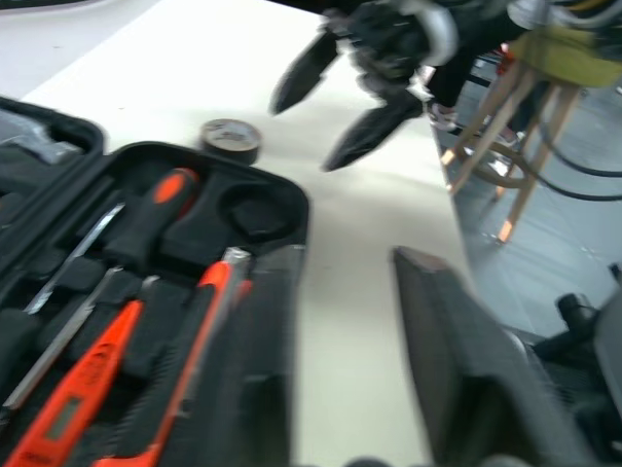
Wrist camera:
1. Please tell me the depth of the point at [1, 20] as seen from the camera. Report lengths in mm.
378 millimetres
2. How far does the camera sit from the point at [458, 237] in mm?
315 millimetres
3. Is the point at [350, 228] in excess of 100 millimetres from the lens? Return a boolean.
true
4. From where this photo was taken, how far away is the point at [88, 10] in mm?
439 millimetres
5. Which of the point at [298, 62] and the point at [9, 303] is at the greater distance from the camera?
the point at [298, 62]
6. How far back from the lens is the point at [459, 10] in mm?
241 millimetres
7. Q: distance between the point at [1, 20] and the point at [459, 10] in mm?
404 millimetres
